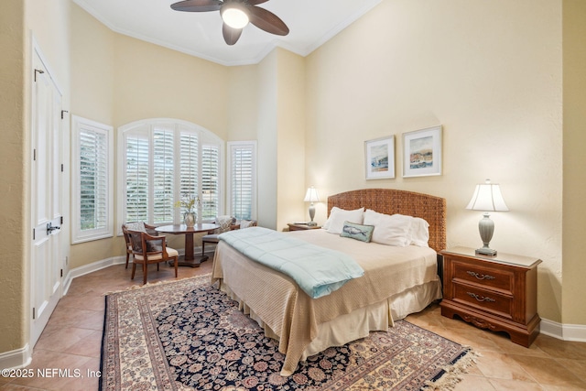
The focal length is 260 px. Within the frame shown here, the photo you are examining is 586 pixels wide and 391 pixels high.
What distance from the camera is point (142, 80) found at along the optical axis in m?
4.92

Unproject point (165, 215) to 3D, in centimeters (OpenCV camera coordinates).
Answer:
(-254, 40, 509)

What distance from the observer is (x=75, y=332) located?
95.7 inches

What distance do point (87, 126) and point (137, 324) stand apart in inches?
135

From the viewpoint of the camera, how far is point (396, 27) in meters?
3.71

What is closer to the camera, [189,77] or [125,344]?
[125,344]

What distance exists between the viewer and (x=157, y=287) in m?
3.54

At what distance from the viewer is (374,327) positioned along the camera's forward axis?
2.41m

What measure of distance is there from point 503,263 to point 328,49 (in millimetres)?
4457

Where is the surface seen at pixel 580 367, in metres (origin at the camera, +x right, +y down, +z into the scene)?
(2.17, 1.30, 1.94)

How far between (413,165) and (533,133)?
1.23 meters

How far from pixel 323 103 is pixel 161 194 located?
12.0 ft

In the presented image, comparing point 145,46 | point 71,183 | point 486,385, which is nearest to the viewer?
point 486,385

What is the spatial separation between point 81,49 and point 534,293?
21.9 ft

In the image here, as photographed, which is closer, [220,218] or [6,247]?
[6,247]

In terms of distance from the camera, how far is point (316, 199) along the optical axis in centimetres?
493

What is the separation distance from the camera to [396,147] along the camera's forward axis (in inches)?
146

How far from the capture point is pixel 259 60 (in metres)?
5.70

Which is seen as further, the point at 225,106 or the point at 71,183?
the point at 225,106

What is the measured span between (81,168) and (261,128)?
3.26 meters

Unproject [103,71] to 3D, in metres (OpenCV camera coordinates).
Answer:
(-3.28, -2.14, 4.44)

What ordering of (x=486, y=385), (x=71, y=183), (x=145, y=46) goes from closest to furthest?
(x=486, y=385) → (x=71, y=183) → (x=145, y=46)

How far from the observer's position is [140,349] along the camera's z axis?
215 centimetres
